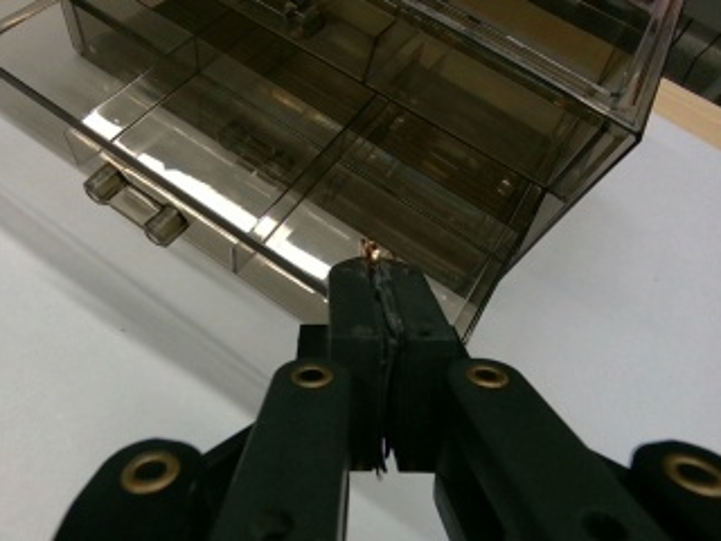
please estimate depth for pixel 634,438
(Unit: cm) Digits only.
20.8

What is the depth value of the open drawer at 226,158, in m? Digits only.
0.230

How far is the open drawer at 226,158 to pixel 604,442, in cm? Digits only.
20.6

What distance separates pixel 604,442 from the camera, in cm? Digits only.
20.4

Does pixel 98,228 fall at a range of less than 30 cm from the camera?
yes

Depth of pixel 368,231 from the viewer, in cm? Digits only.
22.4

